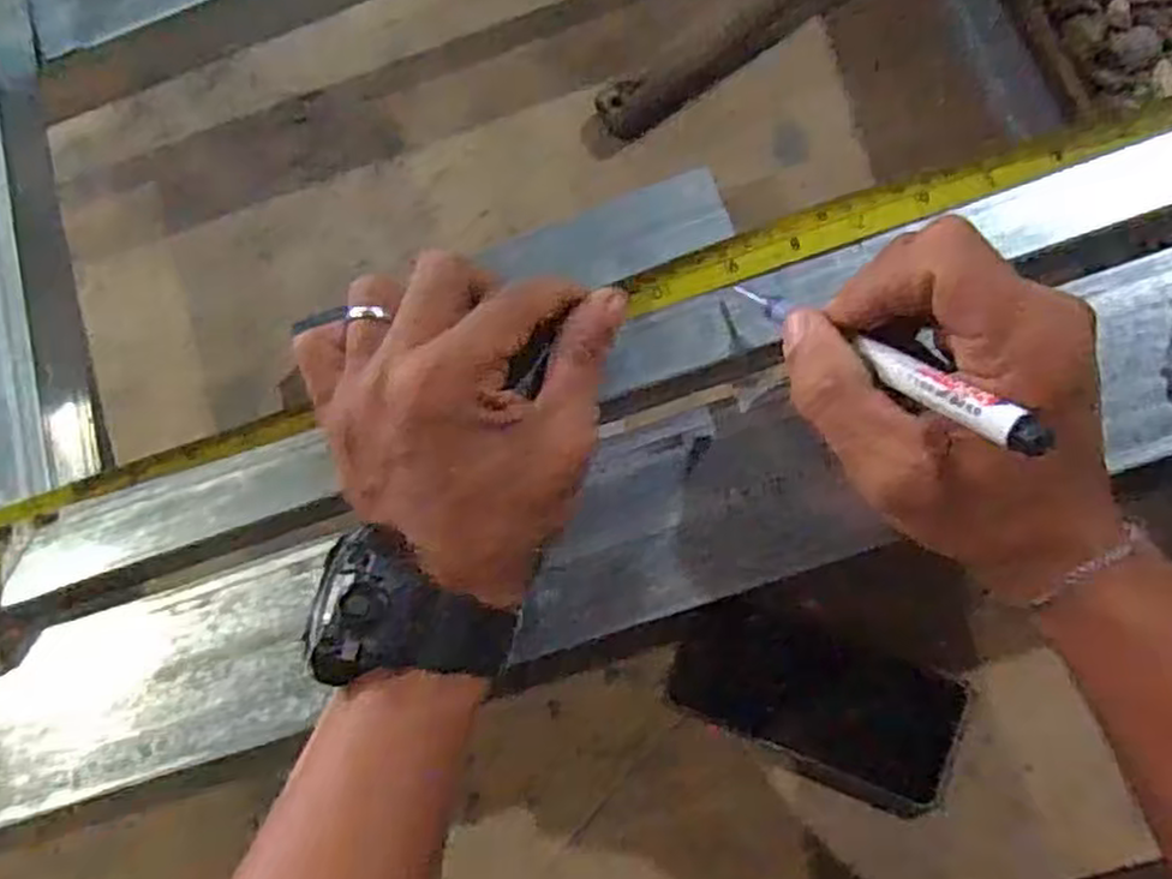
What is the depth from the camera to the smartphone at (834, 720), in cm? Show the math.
Edge pixels: (677, 644), (950, 763)
Physical size parallel to the image plane ≈ 17.4 cm
Size in pixels = √((950 - 677)² + (763 - 644)²) = 298 px
Focal length ≈ 860 px
Depth = focal length × physical size / size in pixels = 860 × 17.4 / 298 = 50.2 cm
